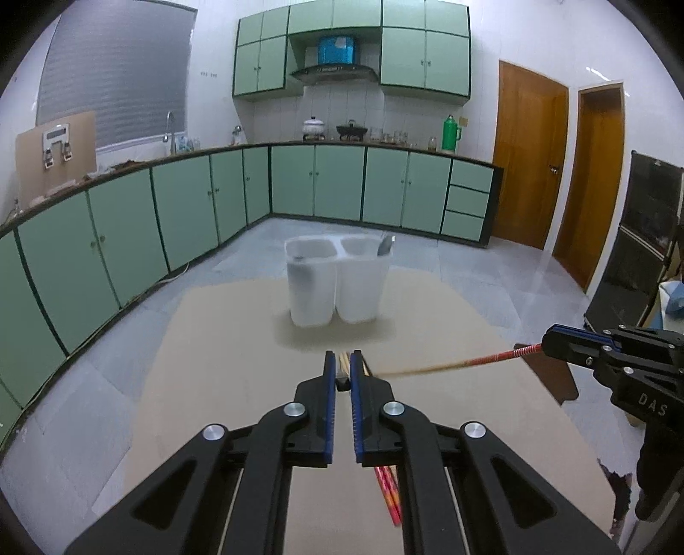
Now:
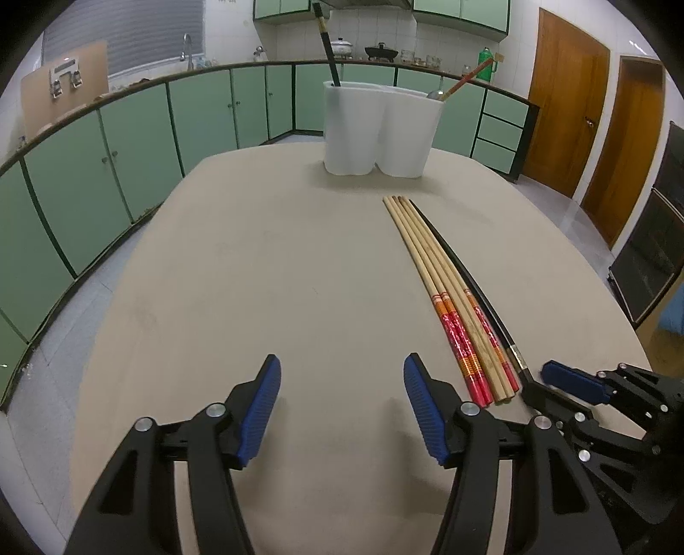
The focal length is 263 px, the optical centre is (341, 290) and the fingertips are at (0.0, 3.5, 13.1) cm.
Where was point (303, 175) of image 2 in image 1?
[271, 326]
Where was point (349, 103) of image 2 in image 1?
[306, 272]
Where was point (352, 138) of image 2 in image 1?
[312, 299]
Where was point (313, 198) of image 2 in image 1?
[281, 358]
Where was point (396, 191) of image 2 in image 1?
[351, 342]
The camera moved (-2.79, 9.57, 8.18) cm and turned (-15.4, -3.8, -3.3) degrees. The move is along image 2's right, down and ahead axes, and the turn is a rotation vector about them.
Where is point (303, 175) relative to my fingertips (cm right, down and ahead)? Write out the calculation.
In image 1: (271, 326)
Lens distortion: too large to triangulate
Estimated depth ~ 31.9 cm
Right of the camera ~ -5.0 cm
Down from the camera ~ -15.1 cm
From the fingertips = (right, down, depth) - fingertips = (-5.0, -15.1, 31.9) - (0.0, 3.5, 13.1) = (-5.0, -18.6, 18.8) cm
Between the fingers? no
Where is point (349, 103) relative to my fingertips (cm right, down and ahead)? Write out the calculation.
In image 1: (306, 272)
Lens distortion: too large to triangulate
Estimated depth ~ 24.0 cm
Right of the camera ~ 0.8 cm
Down from the camera ~ -21.0 cm
From the fingertips = (right, down, depth) - fingertips = (0.8, -21.0, 24.0) - (0.0, 3.5, 13.1) = (0.8, -24.5, 10.9) cm
Between the fingers? no
